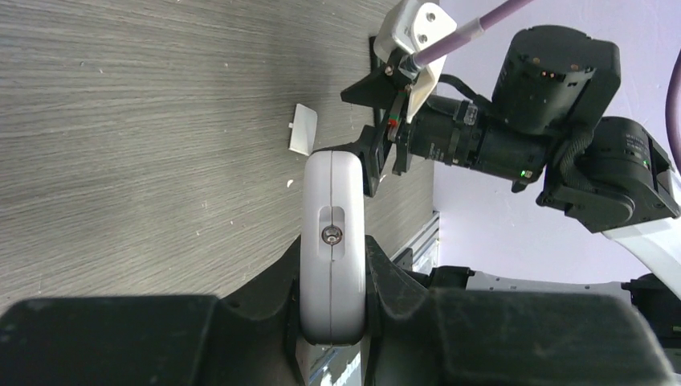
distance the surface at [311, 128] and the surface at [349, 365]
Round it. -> ~36 centimeters
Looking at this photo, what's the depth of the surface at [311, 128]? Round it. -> ~38 centimeters
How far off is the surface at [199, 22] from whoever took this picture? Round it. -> ~26 centimeters
